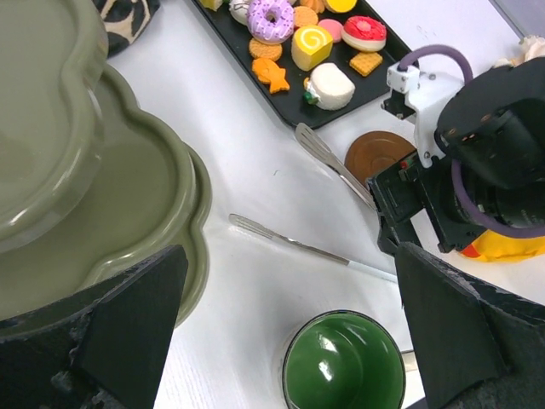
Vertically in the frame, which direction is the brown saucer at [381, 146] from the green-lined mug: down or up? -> Up
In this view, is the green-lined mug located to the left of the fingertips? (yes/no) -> No
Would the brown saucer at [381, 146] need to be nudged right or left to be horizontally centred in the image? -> Left
